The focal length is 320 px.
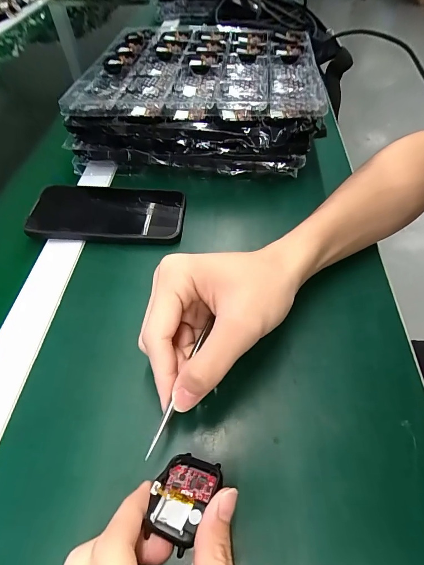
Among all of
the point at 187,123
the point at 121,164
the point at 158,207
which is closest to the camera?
the point at 187,123

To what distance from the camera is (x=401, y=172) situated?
0.300m

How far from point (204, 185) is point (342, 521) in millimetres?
340

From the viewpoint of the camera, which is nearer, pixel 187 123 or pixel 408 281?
pixel 187 123

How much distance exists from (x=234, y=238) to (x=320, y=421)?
261mm

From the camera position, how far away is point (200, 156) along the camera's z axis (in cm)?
36.9

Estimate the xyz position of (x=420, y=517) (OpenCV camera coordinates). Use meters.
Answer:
(0.126, 0.142, 0.197)

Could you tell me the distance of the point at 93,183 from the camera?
40.6cm

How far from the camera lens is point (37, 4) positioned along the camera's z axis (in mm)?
1094

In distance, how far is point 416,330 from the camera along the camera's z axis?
123.9 cm

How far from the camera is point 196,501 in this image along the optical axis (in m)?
0.185

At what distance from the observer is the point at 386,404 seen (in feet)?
0.765

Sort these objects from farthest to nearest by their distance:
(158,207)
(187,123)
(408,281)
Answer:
(408,281) → (158,207) → (187,123)

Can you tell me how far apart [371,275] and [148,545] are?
0.270 m

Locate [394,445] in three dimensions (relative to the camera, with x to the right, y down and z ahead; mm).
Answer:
(123, 110, 221)

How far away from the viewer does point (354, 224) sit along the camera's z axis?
275 millimetres

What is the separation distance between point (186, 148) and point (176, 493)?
326 mm

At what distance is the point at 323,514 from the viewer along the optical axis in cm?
20.8

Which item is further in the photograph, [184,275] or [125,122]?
[125,122]

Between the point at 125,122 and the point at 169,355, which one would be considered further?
the point at 125,122

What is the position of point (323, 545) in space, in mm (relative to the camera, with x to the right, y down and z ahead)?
(67, 160, 198)

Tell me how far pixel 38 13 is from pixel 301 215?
4.373 ft

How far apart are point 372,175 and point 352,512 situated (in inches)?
10.60
